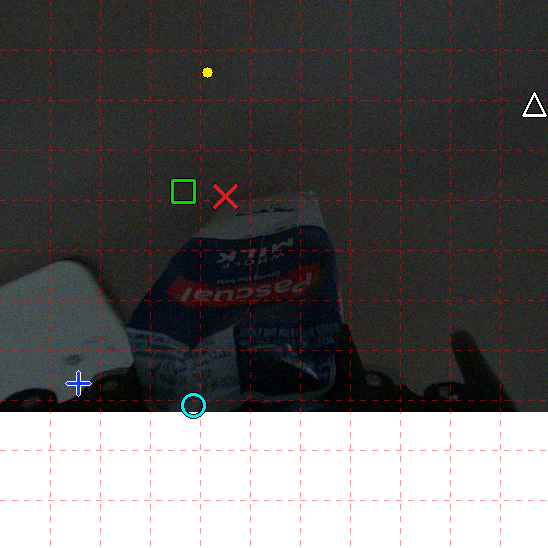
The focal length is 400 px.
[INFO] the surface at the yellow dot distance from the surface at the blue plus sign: 0.469 m.
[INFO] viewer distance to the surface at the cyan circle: 0.110 m.
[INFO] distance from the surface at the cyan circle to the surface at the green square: 0.385 m.
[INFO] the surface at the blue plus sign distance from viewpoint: 0.569 m.
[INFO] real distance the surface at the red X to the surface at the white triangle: 0.355 m.
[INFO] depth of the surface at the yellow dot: 0.434 m.
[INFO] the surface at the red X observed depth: 0.476 m.
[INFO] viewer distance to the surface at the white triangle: 0.415 m.
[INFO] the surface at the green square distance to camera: 0.478 m.
